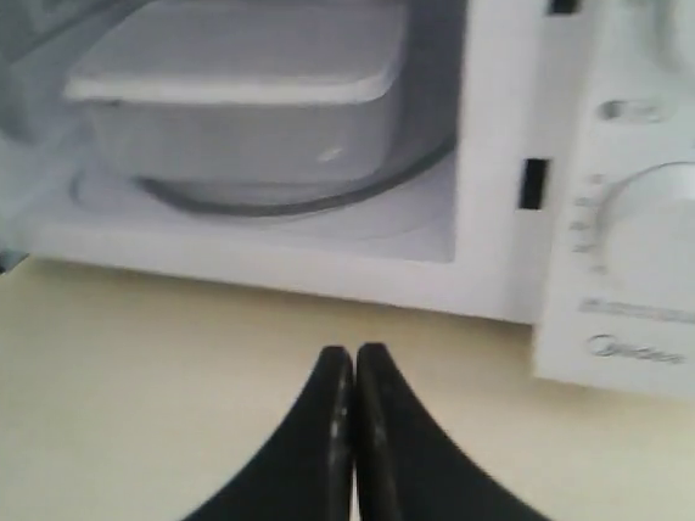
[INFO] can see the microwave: Y.
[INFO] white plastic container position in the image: (241, 66)
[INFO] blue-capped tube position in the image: Not in frame.
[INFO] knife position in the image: Knife not visible.
